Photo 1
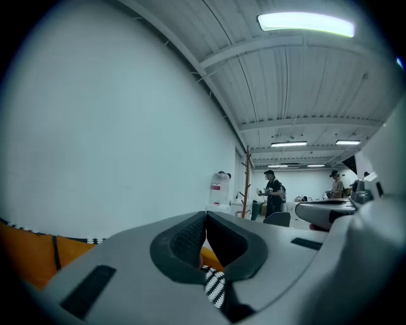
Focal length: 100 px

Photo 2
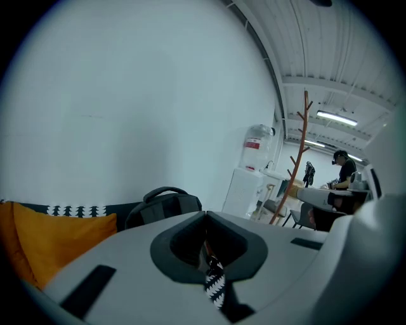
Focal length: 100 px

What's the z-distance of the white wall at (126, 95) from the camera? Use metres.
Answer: 0.28
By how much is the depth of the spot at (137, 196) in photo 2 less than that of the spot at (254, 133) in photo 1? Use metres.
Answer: 2.61
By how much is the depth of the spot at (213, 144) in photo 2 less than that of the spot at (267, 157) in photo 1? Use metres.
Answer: 3.89
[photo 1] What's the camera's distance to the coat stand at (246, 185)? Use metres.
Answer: 1.20
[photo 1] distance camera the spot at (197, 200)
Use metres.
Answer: 1.26
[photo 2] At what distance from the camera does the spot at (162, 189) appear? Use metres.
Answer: 0.30
